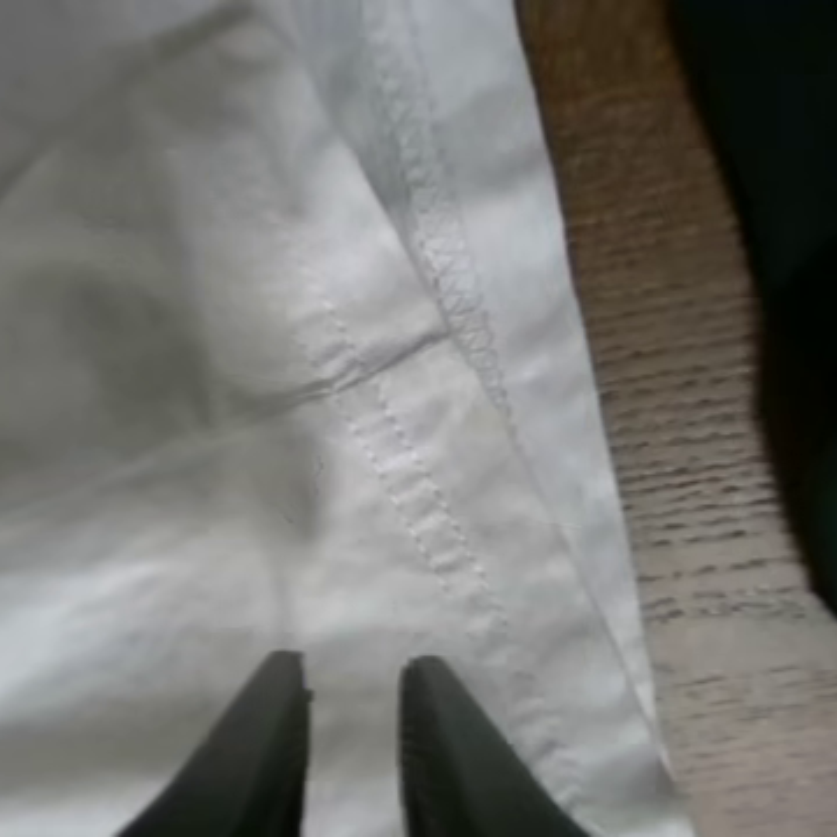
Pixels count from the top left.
hand lateral shift for the cloth @ (108, 394): 3.8 cm left
up/down move to align with the cloth @ (108, 394) (tool frame): 2.6 cm up
depth at the cloth @ (108, 394): 11.7 cm
